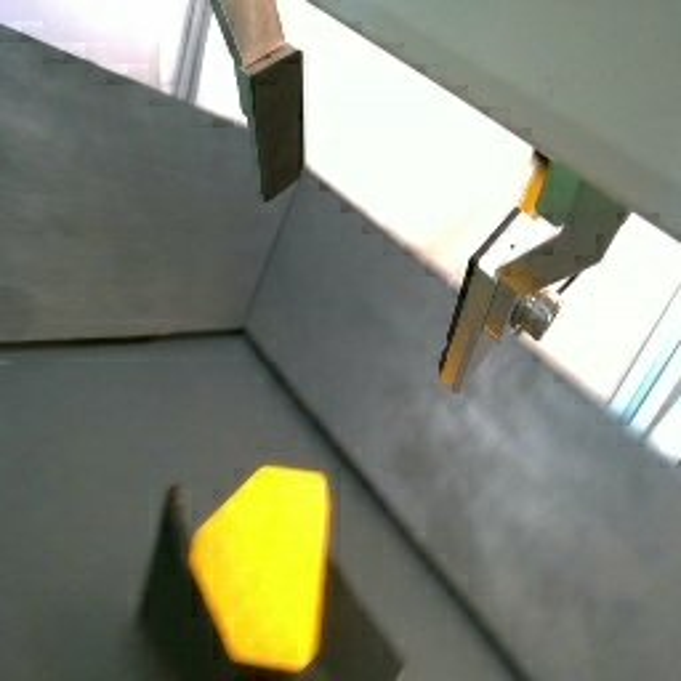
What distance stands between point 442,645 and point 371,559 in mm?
72

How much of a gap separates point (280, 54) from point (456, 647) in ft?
1.096

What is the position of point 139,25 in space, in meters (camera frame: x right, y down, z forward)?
(-0.400, -0.495, 0.856)

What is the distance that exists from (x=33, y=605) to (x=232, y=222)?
1.203 ft

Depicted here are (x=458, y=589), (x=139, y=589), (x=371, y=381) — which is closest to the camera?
(x=139, y=589)

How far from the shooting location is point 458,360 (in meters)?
0.118

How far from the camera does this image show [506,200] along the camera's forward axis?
546 mm

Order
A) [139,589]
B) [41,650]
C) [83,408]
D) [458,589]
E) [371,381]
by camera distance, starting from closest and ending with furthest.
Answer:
[41,650], [139,589], [83,408], [458,589], [371,381]

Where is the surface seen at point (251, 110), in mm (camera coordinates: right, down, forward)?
(-27, -59, 140)

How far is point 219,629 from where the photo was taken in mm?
184

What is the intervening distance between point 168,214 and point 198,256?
4.6 centimetres

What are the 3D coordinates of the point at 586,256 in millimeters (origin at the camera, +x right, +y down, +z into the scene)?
(54, -14, 87)

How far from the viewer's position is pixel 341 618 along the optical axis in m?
0.267

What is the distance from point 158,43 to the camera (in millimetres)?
888

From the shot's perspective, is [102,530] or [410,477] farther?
[410,477]

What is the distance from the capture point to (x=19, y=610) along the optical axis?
217 millimetres

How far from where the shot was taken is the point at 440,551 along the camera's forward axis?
0.372m

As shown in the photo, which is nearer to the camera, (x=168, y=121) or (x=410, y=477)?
(x=410, y=477)

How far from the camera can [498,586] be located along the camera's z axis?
354mm

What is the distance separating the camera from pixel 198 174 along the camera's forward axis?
1.581 feet

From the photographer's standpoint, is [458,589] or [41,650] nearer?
[41,650]

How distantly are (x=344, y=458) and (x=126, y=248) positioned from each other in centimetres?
27.0
